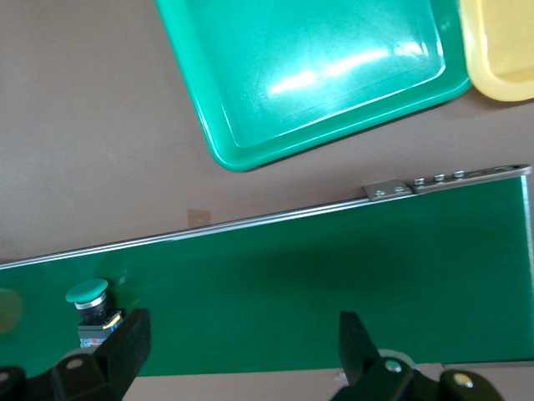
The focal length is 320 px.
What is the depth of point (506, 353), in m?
0.261
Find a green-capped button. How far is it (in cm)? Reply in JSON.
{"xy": [86, 291], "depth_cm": 32.4}
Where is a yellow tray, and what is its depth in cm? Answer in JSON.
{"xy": [497, 27], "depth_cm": 26.9}
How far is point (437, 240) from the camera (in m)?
0.253
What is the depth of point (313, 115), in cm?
31.9
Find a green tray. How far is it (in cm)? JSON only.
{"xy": [286, 77], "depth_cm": 31.8}
